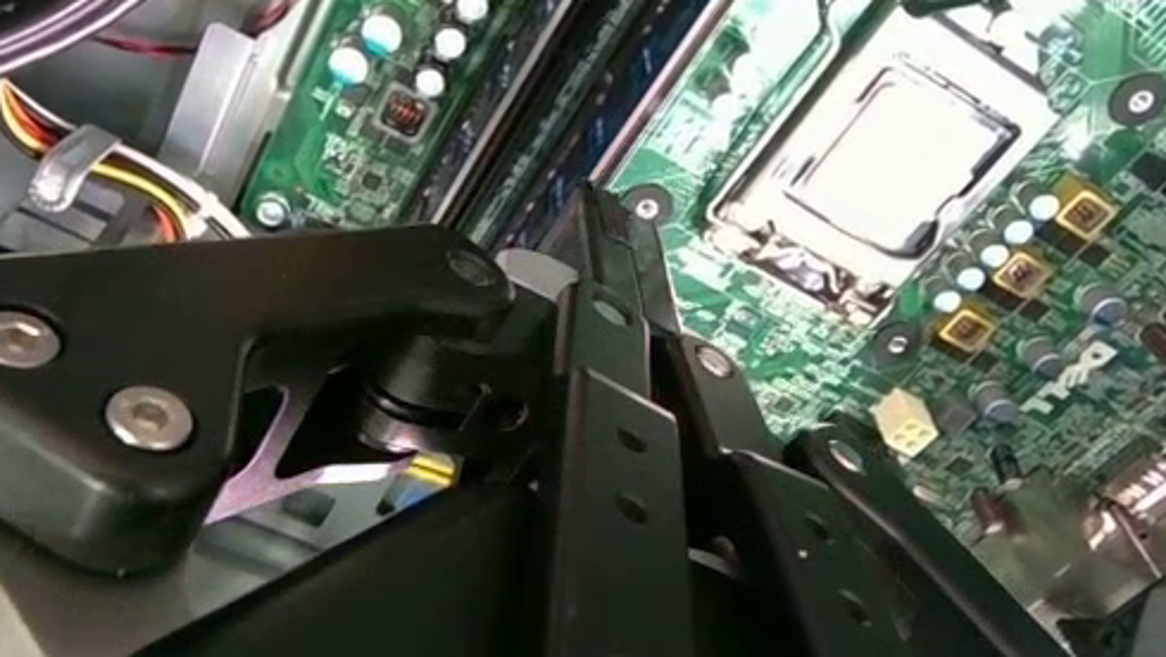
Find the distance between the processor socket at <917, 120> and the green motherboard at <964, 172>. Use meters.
approx. 0.018 meters
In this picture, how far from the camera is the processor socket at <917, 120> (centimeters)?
approx. 19.6 centimeters
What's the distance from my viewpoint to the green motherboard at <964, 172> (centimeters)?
approx. 20.3 centimeters
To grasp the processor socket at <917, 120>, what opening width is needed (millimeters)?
approx. 67 millimeters
